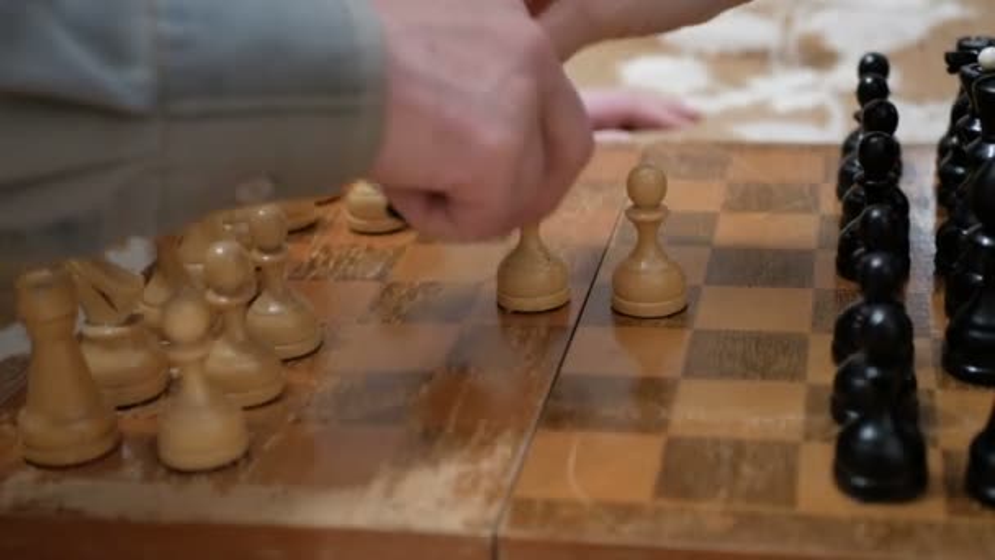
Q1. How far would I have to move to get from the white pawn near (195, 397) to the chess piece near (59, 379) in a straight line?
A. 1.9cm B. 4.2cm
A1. B

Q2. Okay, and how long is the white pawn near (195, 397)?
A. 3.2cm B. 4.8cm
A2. B

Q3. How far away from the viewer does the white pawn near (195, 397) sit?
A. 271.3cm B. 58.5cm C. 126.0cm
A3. B

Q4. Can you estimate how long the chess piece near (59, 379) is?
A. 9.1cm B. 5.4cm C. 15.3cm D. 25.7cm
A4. B

